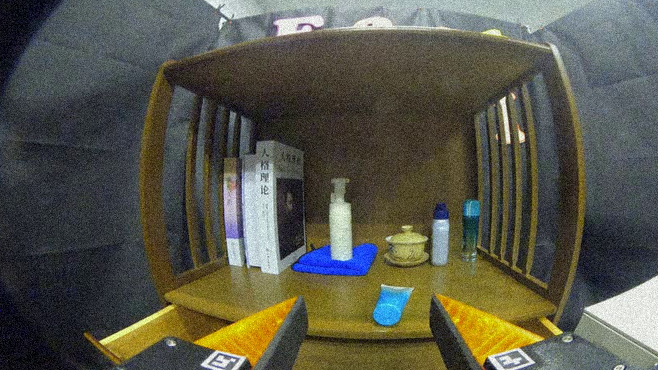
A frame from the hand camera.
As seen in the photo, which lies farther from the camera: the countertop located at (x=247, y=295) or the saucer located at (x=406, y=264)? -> saucer
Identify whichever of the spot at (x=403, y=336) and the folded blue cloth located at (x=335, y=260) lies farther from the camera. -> folded blue cloth located at (x=335, y=260)
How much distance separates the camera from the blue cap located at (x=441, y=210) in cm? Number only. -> 45.1
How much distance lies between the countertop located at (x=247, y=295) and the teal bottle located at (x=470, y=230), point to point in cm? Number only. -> 42.7
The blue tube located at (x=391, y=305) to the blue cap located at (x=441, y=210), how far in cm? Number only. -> 26.5
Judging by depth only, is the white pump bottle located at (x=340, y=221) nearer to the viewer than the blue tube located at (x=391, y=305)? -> no
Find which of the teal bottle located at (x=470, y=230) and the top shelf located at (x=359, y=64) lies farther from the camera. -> teal bottle
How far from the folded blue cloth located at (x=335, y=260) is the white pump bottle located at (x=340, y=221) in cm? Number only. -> 8.9
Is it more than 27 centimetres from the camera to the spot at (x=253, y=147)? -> yes
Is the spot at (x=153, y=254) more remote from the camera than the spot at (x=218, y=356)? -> yes
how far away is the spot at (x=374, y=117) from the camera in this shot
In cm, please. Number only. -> 59.5
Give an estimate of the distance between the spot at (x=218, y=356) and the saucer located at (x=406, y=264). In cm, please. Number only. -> 43.3
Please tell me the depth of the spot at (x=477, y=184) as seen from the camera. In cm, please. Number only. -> 52.2
